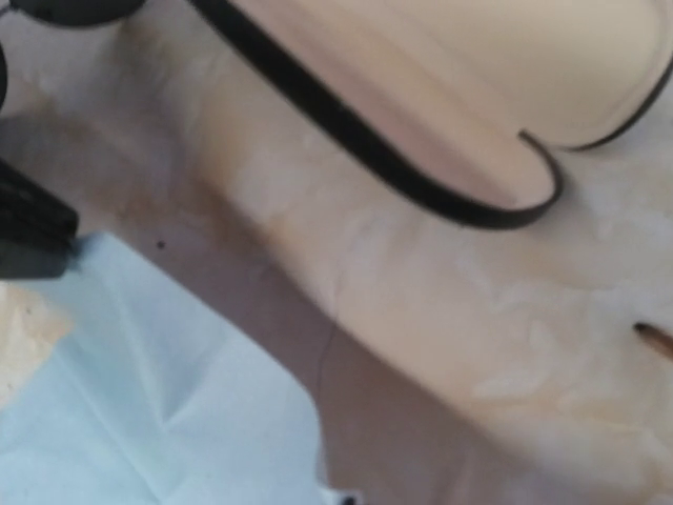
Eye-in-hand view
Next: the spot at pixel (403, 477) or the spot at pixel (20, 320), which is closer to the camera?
spot at pixel (403, 477)
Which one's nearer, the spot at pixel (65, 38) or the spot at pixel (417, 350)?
spot at pixel (417, 350)
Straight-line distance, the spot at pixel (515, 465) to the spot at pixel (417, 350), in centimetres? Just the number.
4.1
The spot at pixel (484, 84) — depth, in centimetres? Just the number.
17.2
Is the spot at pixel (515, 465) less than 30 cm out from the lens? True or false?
True
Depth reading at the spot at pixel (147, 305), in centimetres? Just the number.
12.2
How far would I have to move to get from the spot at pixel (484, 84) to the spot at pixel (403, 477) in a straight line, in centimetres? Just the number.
12.6
